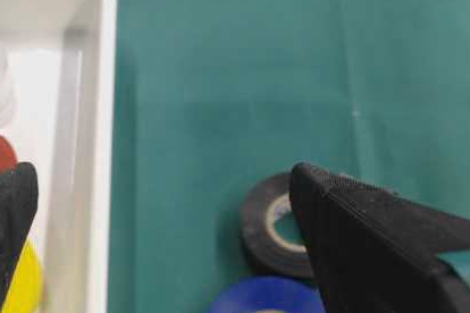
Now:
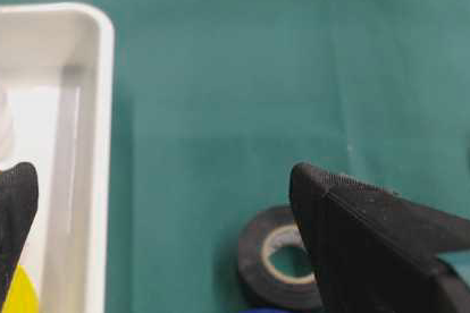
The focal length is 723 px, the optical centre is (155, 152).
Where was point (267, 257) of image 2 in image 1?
[271, 225]
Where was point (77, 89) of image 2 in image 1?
[79, 52]
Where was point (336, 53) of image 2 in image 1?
[342, 16]
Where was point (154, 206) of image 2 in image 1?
[158, 172]
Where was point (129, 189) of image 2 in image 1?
[132, 155]
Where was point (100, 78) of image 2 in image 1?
[102, 42]
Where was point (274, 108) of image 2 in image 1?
[278, 72]
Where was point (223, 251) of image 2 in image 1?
[226, 217]
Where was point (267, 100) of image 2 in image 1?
[272, 64]
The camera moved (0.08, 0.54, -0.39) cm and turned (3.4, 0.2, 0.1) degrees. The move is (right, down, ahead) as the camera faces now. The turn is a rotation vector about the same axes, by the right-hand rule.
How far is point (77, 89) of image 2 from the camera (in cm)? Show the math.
Match in image 1: (79, 52)
Lens distortion: small
With the camera's turn undone = (79, 52) rotated by (-3.4, -0.2, -0.1) degrees = (77, 96)
Shift in y = 96 - 89 = 7 px, too small to triangulate
Depth ≈ 52.1 cm
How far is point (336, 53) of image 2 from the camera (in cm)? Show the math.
Match in image 1: (342, 16)
Lens distortion: small
With the camera's turn undone = (342, 16) rotated by (-3.4, -0.2, -0.1) degrees = (337, 60)
Shift in y = 60 - 53 = 7 px, too small to triangulate
Depth ≈ 53.4 cm
